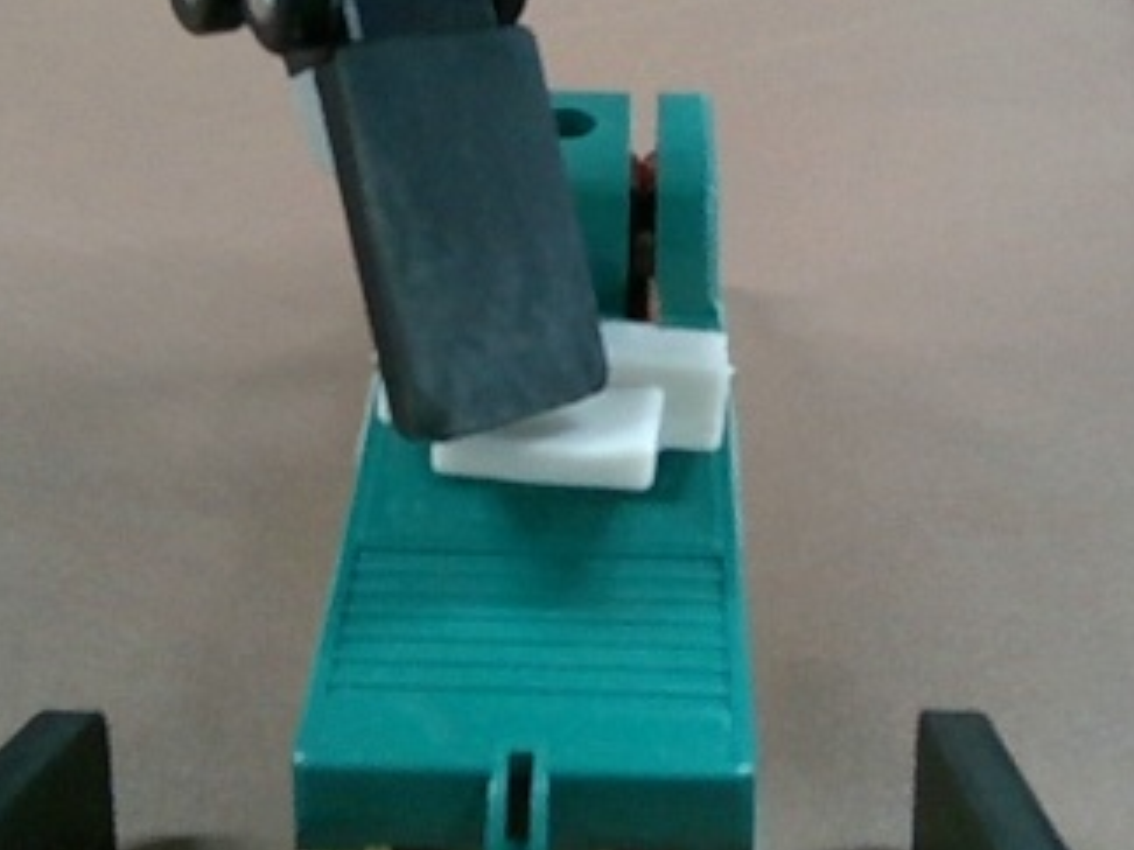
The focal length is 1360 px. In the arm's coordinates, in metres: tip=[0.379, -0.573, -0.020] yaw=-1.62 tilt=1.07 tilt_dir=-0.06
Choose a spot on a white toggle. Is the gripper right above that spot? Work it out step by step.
White toggle: at (582, 438)
Spot straight below the gripper: (513, 790)
Error right in the picture ≈ 0.008 m
Error up in the picture ≈ 0.006 m
Picture right, in the arm's axes = (cos(yaw), sin(yaw)) = (cos(-1.62), sin(-1.62)) = (-0.049, -0.999)
Picture up, in the arm's axes = (-sin(yaw), cos(yaw)) = (0.999, -0.049)
Move = error right · picture right + error up · picture up = 0.008 · (-0.049, -0.999) + 0.006 · (0.999, -0.049) = (0.006, -0.008) m
Target = tip + move = (0.379, -0.573) + (0.006, -0.008) = (0.385, -0.581) m
Distance to move = √(0.006² + (-0.008)²) = 0.010 m
Lined up (within 0.02 m)? 0.010 < 0.02, so yes
